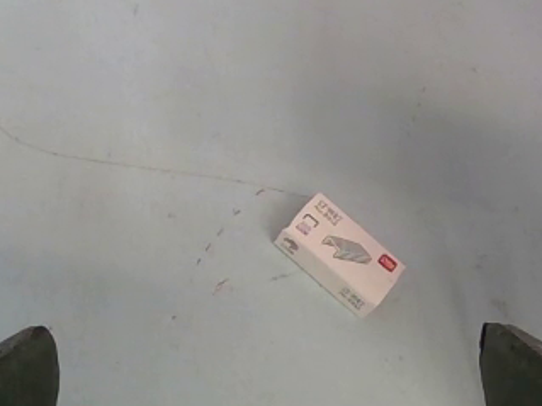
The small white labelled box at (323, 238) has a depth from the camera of 33 centimetres.
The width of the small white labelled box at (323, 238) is 3 centimetres.
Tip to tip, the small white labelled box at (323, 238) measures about 5 centimetres.
